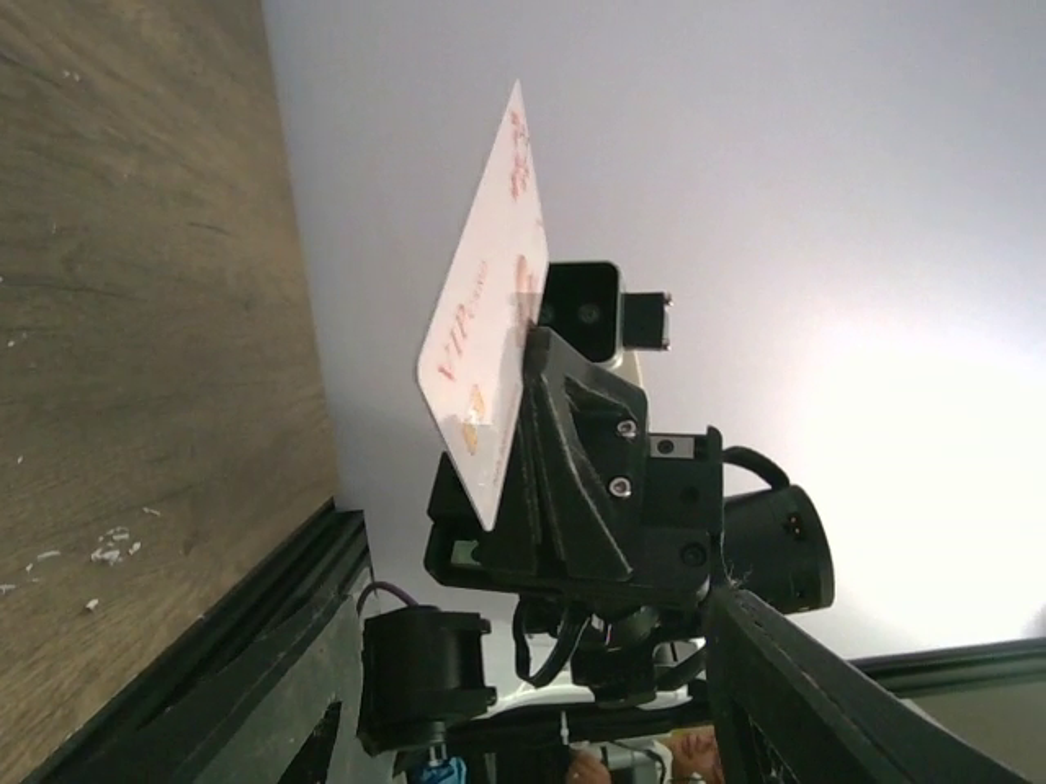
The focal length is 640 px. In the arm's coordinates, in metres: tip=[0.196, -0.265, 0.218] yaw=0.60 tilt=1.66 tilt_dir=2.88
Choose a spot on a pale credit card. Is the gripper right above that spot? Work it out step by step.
Pale credit card: pixel (469, 363)
Spot straight below the gripper: left of the image
Error right in the image ≈ -0.047 m (as if seen from straight overhead; perspective puts the point's pixel right of the landing spot)
Error up in the image ≈ 0.011 m
Image right, in the arm's axes = (cos(yaw), sin(yaw)) = (cos(0.60), sin(0.60)) = (0.825, 0.565)
Image up, in the arm's axes = (-sin(yaw), cos(yaw)) = (-0.565, 0.825)
Move = error right × image right + error up × image up = -0.047 × (0.825, 0.565) + 0.011 × (-0.565, 0.825) = (-0.045, -0.017) m
Goal = tip + move = (0.196, -0.265) + (-0.045, -0.017) = (0.151, -0.282) m
Length of the move = √((-0.045)² + (-0.017)²) = 0.048 m
Lined up (within 0.02 m)? 0.048 ≥ 0.02, so no
